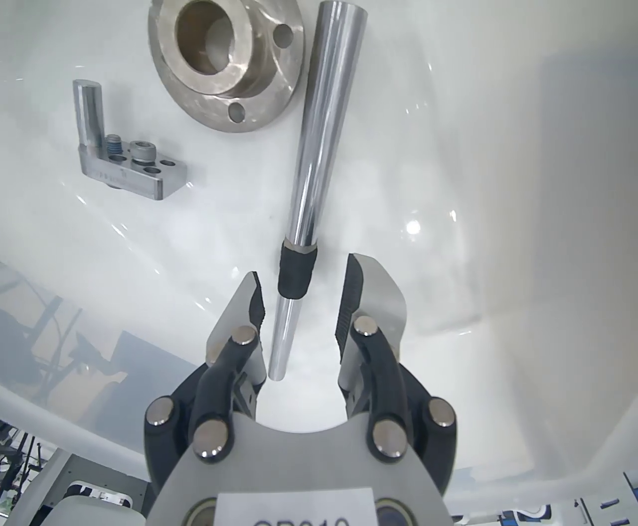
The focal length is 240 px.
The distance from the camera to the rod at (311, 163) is 109 millimetres.
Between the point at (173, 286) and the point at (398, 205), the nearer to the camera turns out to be the point at (398, 205).
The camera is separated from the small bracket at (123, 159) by 115 millimetres.
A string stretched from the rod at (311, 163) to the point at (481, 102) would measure 80 millimetres.
